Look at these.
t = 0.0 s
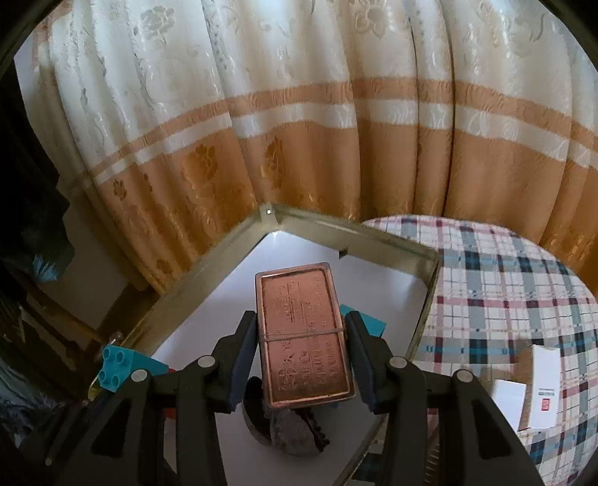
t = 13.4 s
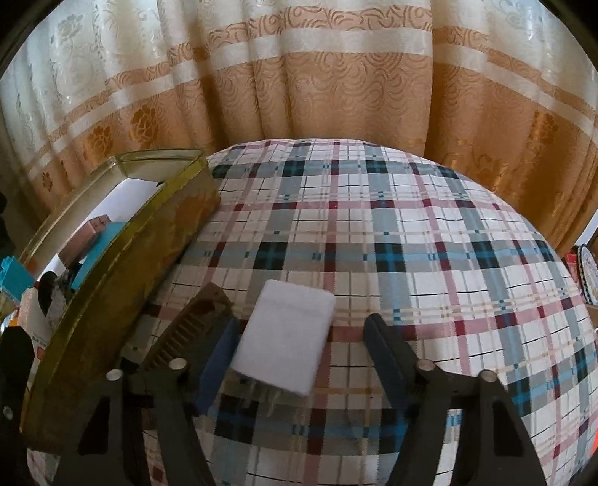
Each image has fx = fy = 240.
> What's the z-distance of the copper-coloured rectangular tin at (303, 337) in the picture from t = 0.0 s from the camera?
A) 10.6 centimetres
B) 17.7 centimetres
A)
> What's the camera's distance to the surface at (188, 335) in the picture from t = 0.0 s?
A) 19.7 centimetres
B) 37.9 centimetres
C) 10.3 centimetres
A)
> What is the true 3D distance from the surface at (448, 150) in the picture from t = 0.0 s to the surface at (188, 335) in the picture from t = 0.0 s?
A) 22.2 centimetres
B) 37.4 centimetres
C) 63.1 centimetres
B)
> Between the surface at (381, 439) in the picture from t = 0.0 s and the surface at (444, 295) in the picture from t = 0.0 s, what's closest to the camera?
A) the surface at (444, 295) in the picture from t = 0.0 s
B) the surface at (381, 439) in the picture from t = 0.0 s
B)
